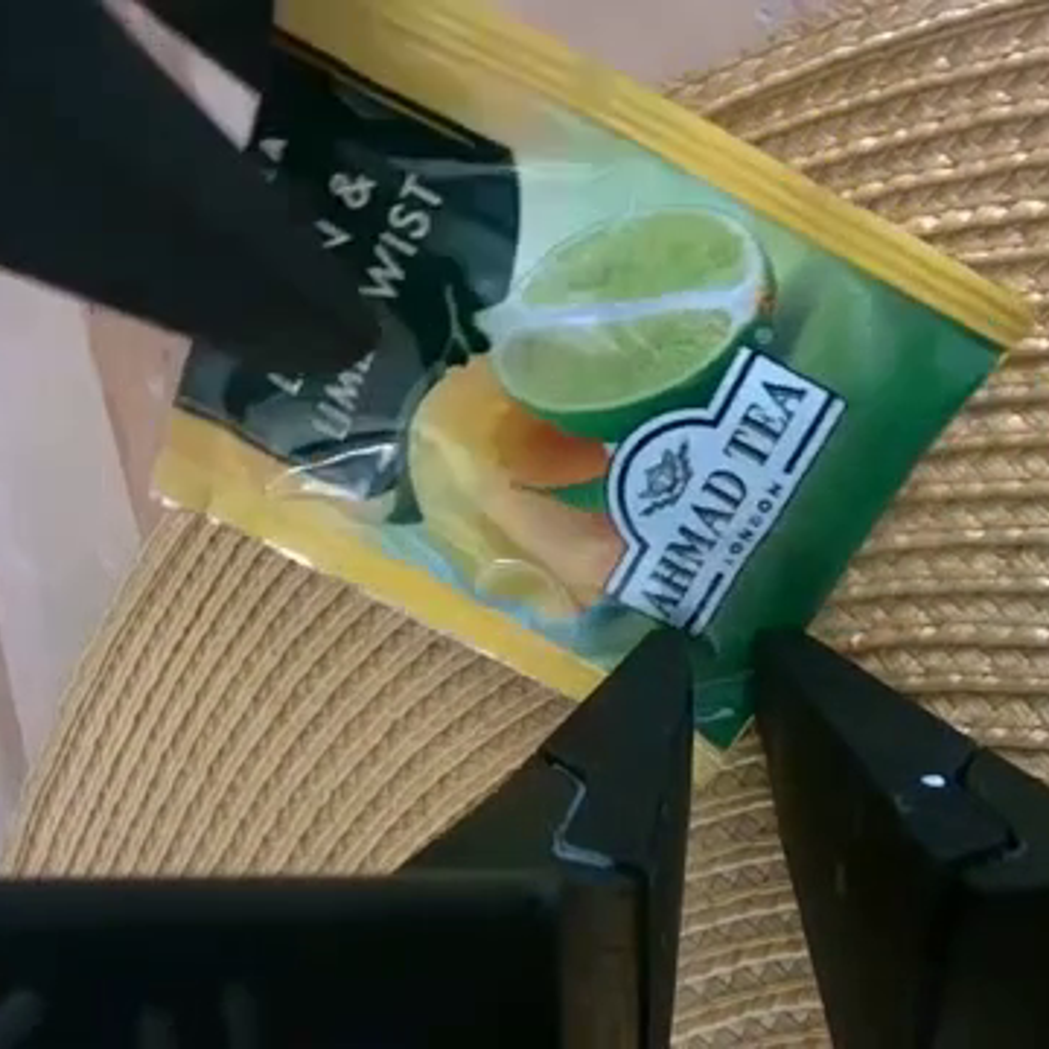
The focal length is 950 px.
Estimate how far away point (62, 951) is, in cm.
3.4
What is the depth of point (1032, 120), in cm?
9.3
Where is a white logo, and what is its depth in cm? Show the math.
Location: (727, 485)
Edge pixels: (622, 603), (774, 361)
Apparent span = √((774 − 622)² + (603 − 361)²) = 286 px
True span ≈ 2.9 cm
Depth = focal length × true span / apparent span = 950 × 2.9 / 286 = 9.6 cm
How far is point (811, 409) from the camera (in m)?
0.089
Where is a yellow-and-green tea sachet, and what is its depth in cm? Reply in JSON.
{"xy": [601, 321], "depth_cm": 8.8}
